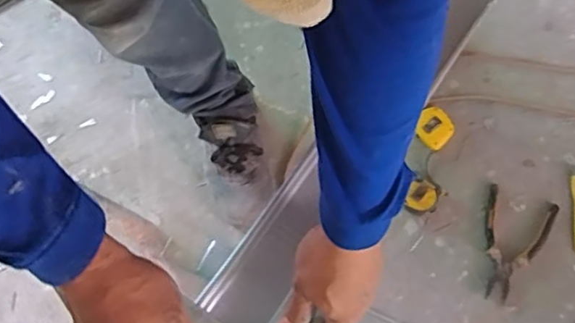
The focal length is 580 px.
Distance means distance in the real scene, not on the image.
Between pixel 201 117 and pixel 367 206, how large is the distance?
1.984 feet

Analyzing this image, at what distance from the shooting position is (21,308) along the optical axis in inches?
41.78

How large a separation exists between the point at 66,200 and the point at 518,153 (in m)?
0.823

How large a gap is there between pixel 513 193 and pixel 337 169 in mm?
684

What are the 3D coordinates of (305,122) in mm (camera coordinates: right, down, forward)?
(37, -75, 1084)

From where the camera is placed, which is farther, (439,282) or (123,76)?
(123,76)

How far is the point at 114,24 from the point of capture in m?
0.735

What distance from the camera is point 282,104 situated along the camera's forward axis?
1103 mm

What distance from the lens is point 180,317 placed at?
425mm

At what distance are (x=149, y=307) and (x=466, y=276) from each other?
0.687 meters

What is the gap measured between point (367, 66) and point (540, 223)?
0.760 metres

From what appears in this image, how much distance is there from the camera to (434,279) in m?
0.972

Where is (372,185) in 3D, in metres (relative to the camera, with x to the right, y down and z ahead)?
(0.061, 0.016, 0.408)

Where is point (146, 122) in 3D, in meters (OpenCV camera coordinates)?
(-0.263, -0.077, 1.123)

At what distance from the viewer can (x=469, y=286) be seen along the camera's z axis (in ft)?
3.155

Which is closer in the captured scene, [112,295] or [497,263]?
[112,295]

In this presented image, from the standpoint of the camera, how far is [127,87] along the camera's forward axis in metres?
1.150

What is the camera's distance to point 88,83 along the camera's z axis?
1147mm

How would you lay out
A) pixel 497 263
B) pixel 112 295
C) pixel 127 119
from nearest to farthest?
pixel 112 295, pixel 497 263, pixel 127 119

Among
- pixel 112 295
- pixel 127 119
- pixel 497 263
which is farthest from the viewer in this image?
pixel 127 119

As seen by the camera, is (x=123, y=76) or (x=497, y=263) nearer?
(x=497, y=263)

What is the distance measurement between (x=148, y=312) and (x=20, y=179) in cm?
12.1

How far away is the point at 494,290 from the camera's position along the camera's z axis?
94.9 centimetres
